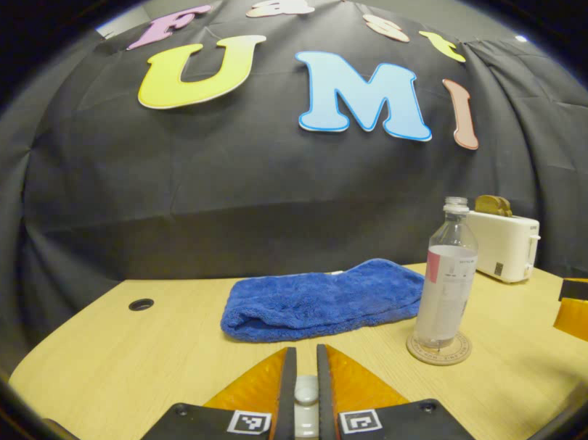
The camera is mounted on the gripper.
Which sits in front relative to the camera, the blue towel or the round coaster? the round coaster
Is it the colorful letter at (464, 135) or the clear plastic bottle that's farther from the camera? the colorful letter
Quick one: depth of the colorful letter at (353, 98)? 477 millimetres
